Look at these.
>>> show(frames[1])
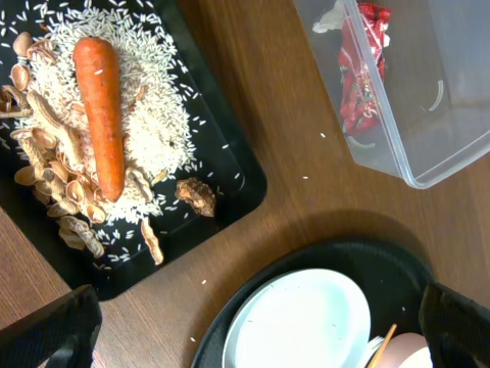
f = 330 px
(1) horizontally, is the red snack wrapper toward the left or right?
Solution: right
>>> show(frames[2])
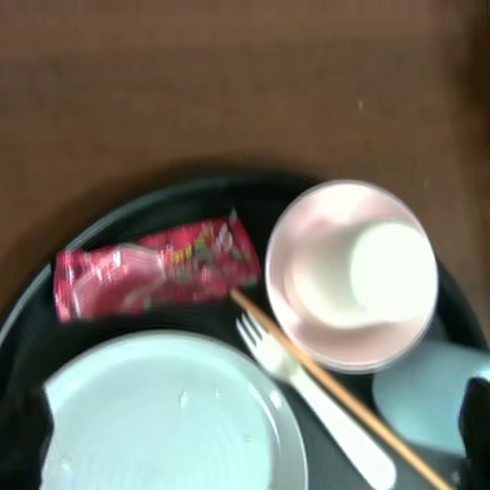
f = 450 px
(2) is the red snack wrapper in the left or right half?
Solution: left
